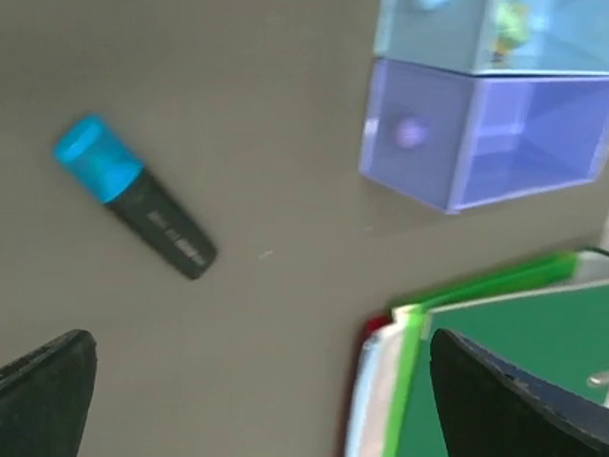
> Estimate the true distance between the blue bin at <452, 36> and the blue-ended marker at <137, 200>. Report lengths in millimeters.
approximately 186 mm
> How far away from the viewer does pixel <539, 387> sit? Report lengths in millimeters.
approximately 105 mm
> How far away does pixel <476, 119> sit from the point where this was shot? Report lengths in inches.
approximately 12.3 in
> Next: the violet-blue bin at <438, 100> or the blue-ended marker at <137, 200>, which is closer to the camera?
the blue-ended marker
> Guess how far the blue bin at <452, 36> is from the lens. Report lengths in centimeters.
approximately 31.4 cm
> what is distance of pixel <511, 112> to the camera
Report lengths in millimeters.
approximately 458 mm
